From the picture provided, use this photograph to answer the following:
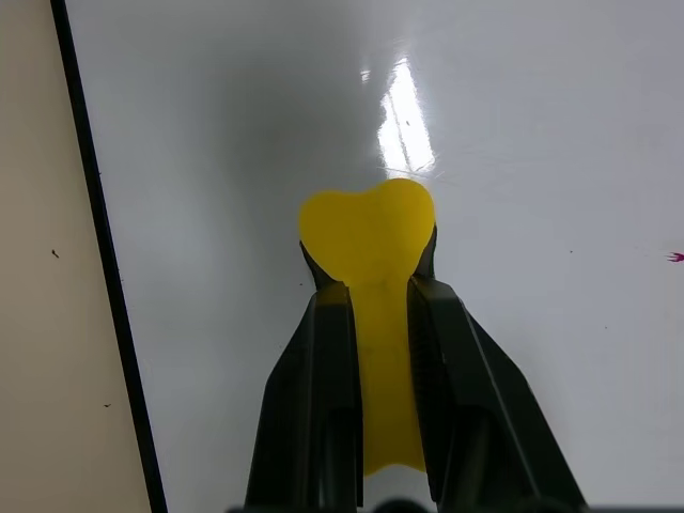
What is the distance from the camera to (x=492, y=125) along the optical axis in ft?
0.395

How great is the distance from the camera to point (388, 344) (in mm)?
93

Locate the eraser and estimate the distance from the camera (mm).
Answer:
[370, 241], 99 mm

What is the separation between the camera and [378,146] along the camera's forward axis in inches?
4.79

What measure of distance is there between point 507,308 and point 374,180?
52 mm

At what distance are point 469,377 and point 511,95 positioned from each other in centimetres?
9.0

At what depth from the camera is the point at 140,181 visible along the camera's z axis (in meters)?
0.123

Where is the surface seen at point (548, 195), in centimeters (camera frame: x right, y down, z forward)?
(6.0, -1.7, 11.9)

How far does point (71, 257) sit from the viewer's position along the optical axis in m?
0.122

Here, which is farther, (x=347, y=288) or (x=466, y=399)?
(x=347, y=288)

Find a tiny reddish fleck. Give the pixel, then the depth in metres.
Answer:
[675,257], 0.117 metres

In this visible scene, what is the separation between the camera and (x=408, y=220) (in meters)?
0.100

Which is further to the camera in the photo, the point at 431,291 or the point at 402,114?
the point at 402,114

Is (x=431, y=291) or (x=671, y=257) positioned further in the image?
(x=671, y=257)

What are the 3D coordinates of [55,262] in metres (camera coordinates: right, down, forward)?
(-0.081, 0.002, 0.120)

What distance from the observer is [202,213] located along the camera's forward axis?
0.121 meters

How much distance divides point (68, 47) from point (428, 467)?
149mm

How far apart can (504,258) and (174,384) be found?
10.0cm

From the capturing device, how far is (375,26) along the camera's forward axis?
12.2 centimetres
